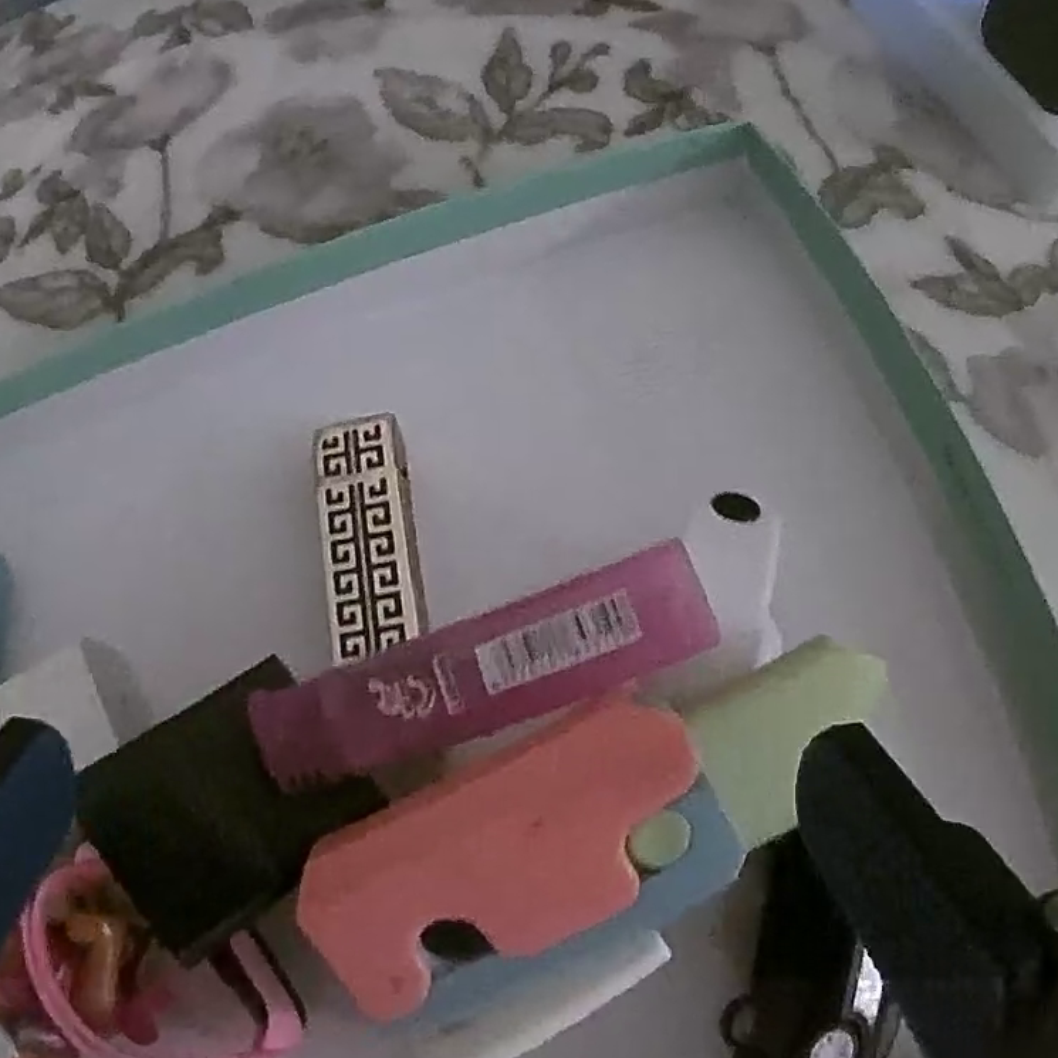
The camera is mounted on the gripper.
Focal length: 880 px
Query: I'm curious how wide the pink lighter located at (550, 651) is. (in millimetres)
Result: 19
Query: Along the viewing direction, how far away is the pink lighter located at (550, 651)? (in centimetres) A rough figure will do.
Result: 14
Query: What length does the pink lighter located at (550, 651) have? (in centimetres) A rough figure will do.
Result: 8
